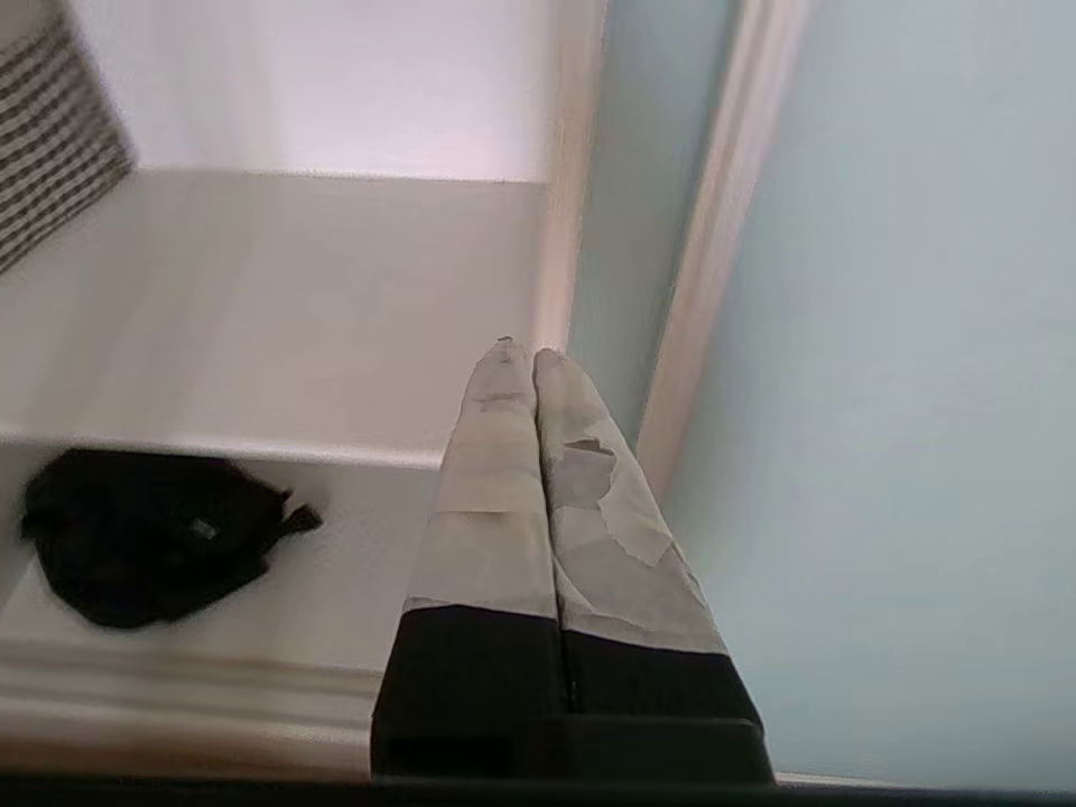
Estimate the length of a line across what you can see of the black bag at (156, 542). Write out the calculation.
True span ≈ 35.4 cm
Edge pixels: (22, 532), (268, 551)
Span in the image = √((268 - 22)² + (551 - 532)²) = 247 px
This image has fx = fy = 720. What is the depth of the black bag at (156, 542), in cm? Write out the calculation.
Depth = focal length · true span / span in the image = 720 · 35.4 / 247 = 103.2 cm
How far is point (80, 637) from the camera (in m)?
1.011
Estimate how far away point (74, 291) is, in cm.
77.8
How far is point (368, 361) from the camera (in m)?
0.711
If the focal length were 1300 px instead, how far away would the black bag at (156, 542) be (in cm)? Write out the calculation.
Depth = focal length · true span / span in the image = 1300 · 35.4 / 247 = 186.3 cm
